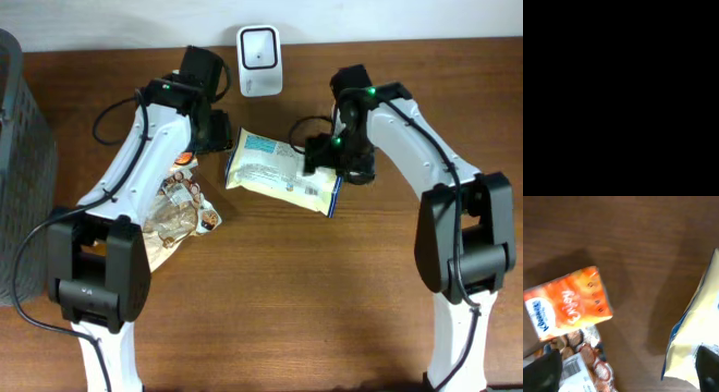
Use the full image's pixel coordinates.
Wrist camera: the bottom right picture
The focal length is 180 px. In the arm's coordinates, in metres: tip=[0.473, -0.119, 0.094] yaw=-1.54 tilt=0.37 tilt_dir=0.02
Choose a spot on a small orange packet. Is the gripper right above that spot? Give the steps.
Small orange packet: pixel (567, 302)
Going straight down, the gripper lands at: (628, 316)
Gap right in the image ≈ -0.056 m
Gap up in the image ≈ 0.020 m
Image right, in the arm's axes = (cos(yaw), sin(yaw)) = (cos(-1.54), sin(-1.54)) = (0.031, -1.000)
Image up, in the arm's axes = (-sin(yaw), cos(yaw)) = (1.000, 0.031)
Move = gap right × image right + gap up × image up = -0.056 × (0.031, -1.000) + 0.020 × (1.000, 0.031) = (0.018, 0.057) m
New position = tip + move = (0.473, -0.119) + (0.018, 0.057) = (0.491, -0.062) m
Distance to move = √(0.018² + 0.057²) = 0.060 m
Lined up (within 0.02 m)? 0.060 ≥ 0.02, so no
